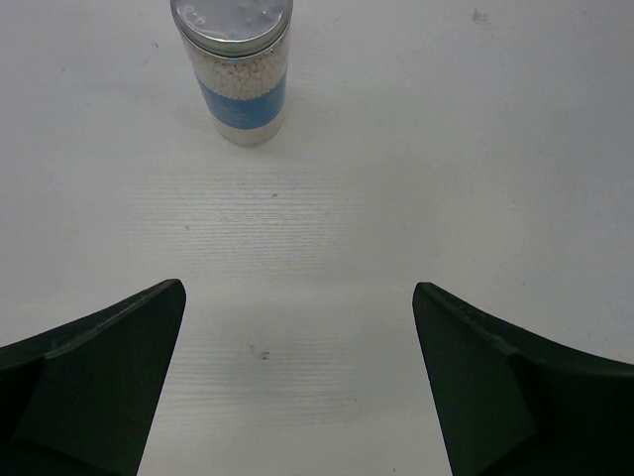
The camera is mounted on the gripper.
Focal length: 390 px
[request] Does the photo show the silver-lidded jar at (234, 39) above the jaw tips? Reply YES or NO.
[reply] YES
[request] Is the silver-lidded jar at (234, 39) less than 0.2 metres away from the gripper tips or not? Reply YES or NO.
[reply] YES
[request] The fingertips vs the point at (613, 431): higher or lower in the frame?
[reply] higher
